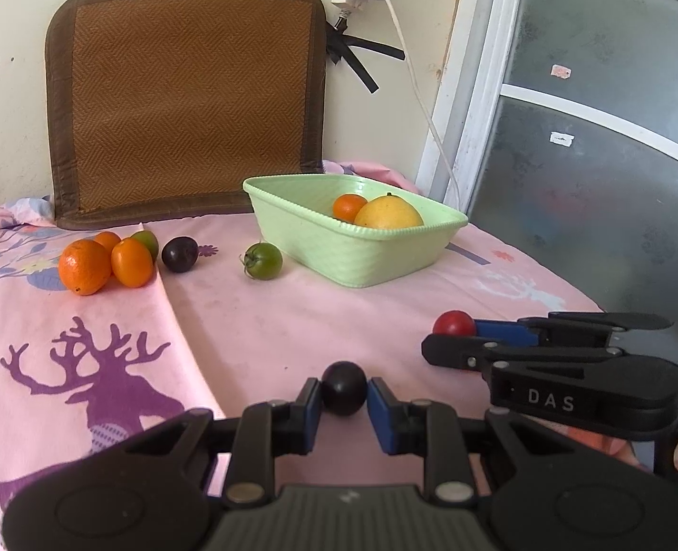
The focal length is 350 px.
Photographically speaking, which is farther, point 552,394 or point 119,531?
point 552,394

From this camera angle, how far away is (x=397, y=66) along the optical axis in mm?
554

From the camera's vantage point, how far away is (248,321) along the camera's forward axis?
0.706 feet

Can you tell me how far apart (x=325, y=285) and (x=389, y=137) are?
1.495 feet

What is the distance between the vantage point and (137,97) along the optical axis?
35.4cm

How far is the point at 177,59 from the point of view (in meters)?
0.36

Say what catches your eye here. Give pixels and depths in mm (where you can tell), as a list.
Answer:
- small orange fruit (347,207)
- green basket (365,255): 251 mm
- dark round fruit (345,389): 148 mm
- glass door (603,167)

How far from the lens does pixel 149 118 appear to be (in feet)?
1.22

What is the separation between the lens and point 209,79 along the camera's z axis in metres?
0.39

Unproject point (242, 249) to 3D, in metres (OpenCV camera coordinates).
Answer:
(-0.086, -0.024, 0.309)

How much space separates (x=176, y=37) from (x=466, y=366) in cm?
47.7

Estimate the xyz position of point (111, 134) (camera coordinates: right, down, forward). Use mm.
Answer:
(-287, -184, 354)

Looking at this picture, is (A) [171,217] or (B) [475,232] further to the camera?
(B) [475,232]

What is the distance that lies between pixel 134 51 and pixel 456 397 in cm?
49.6

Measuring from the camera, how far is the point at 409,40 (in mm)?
536

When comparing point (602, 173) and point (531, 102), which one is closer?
point (602, 173)

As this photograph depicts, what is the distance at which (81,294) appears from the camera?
20.0 centimetres

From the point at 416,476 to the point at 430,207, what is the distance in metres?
0.29
